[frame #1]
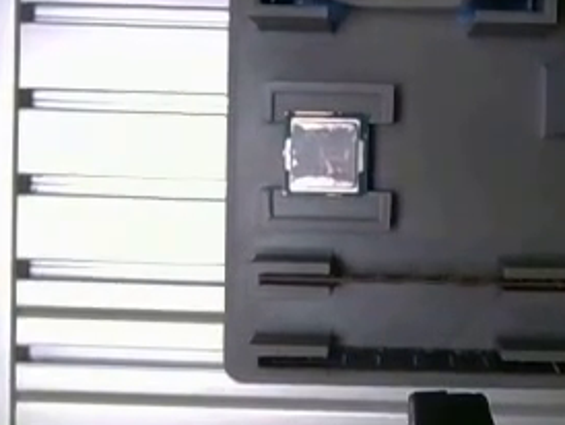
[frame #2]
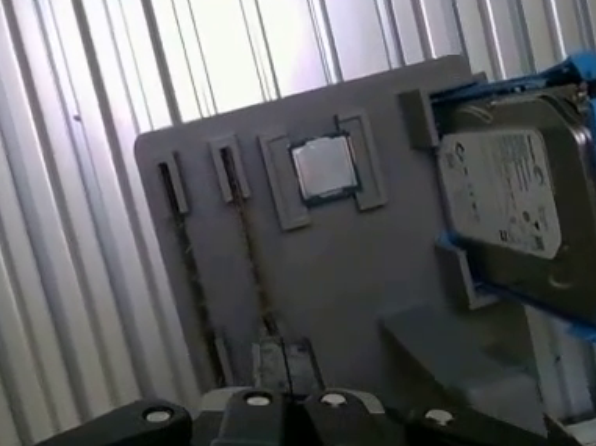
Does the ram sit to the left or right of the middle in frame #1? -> right
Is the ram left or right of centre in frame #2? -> left
